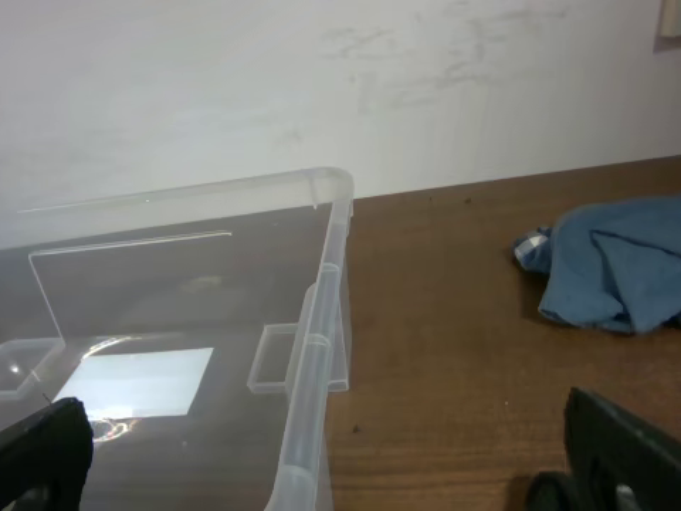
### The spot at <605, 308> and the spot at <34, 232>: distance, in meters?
I get 0.457 m.

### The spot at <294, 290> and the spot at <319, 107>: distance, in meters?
I get 0.283 m.

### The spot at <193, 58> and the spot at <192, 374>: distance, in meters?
I get 0.382 m.

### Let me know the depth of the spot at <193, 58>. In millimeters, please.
Close to 542 mm.

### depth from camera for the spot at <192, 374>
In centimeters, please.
36.4 cm from the camera.

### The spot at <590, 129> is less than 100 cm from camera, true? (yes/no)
Yes

